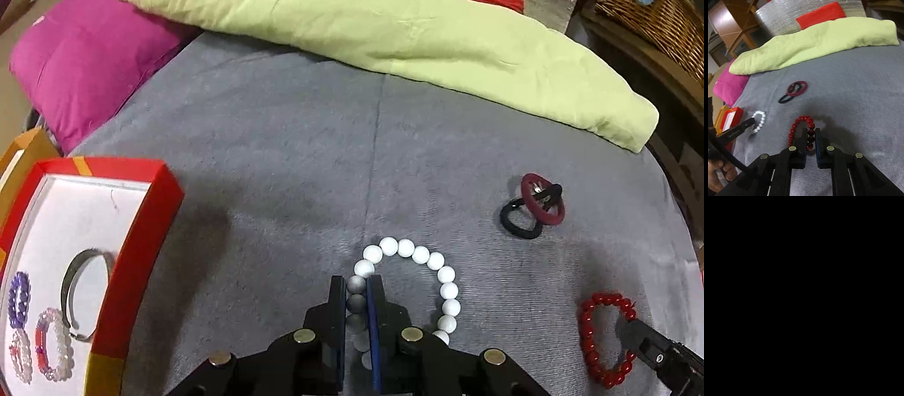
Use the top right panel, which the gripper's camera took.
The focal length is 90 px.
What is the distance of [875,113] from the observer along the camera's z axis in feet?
0.36

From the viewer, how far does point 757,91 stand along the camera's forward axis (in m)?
0.36

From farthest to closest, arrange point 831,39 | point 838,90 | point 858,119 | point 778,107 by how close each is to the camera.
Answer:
point 831,39, point 778,107, point 838,90, point 858,119

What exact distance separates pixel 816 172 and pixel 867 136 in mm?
86

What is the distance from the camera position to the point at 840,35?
25.2 centimetres

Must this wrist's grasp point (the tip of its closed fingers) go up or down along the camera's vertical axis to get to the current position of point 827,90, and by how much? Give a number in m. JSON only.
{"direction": "up", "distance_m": 0.063}

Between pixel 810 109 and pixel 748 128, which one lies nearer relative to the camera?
pixel 810 109

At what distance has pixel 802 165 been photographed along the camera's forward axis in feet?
0.19

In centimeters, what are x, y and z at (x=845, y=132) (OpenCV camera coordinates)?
(5.5, 4.8, 11.5)

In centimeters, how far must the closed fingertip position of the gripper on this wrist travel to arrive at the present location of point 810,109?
5.3

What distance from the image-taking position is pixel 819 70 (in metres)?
0.24

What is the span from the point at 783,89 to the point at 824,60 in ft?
0.50

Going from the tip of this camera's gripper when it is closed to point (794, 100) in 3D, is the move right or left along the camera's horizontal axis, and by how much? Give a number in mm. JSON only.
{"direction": "left", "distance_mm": 33}

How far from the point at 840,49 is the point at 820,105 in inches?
8.74

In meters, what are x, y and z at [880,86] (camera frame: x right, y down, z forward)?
(0.139, -0.025, 0.131)

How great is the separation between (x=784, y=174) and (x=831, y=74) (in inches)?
8.24

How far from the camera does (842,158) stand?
54 millimetres

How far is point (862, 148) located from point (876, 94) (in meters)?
0.09

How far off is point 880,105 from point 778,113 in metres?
0.21

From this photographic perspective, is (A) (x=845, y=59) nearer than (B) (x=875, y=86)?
No

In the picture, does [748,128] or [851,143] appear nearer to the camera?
[851,143]

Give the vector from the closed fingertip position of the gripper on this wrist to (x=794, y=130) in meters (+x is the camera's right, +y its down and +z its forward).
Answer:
(-0.026, 0.007, 0.020)

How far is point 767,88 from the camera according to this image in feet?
1.07

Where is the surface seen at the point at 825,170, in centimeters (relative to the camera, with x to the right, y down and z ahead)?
(2.5, 9.5, 9.2)

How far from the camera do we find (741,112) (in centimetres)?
30.0

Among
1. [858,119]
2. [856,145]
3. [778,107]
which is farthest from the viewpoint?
[778,107]

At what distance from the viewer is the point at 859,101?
0.14m
